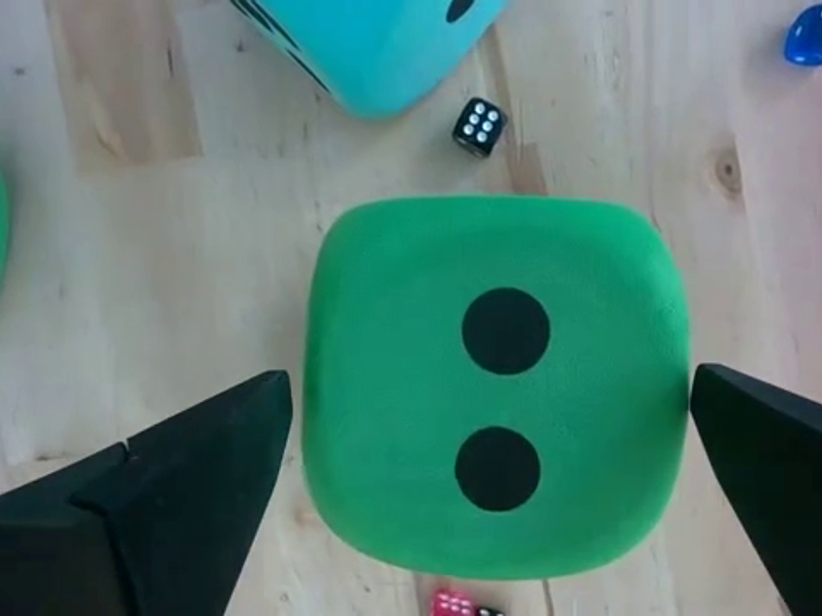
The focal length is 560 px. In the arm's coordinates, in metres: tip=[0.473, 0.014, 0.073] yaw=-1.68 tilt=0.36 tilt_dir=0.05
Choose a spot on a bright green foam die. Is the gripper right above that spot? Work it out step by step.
Bright green foam die: pixel (494, 397)
Where the gripper would land: (508, 401)
Error right in the image ≈ -0.002 m
Error up in the image ≈ 0.001 m
Image right, in the arm's axes = (cos(yaw), sin(yaw)) = (cos(-1.68), sin(-1.68)) = (-0.109, -0.994)
Image up, in the arm's axes = (-sin(yaw), cos(yaw)) = (0.994, -0.109)
Move = error right × image right + error up × image up = -0.002 × (-0.109, -0.994) + 0.001 × (0.994, -0.109) = (0.001, 0.002) m
Target = tip + move = (0.473, 0.014) + (0.001, 0.002) = (0.474, 0.016) m
Distance to move = √(0.001² + 0.002²) = 0.002 m
Lined up (within 0.02 m)? 0.002 < 0.02, so yes
